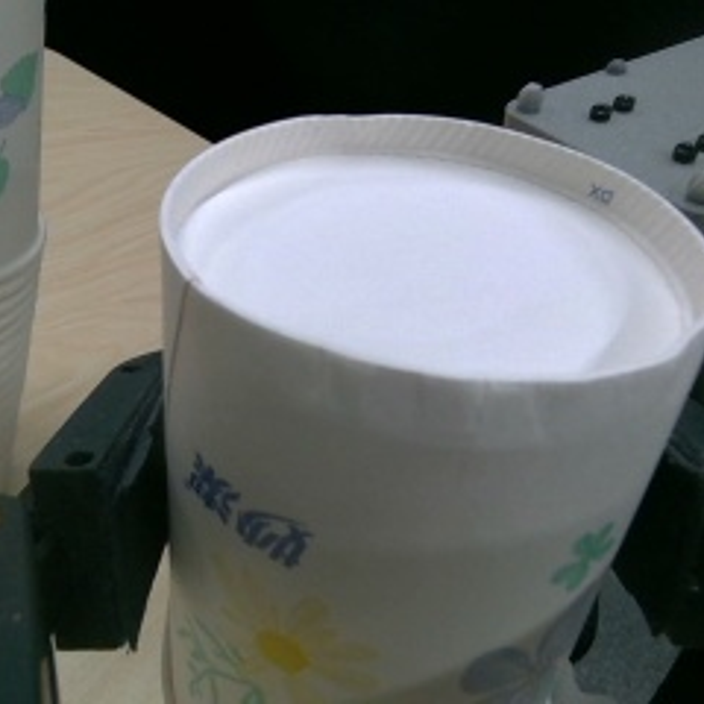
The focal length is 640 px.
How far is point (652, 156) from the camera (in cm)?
13.0
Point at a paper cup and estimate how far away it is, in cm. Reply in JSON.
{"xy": [391, 435], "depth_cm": 5.1}
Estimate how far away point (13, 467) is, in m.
0.23
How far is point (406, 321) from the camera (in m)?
0.06
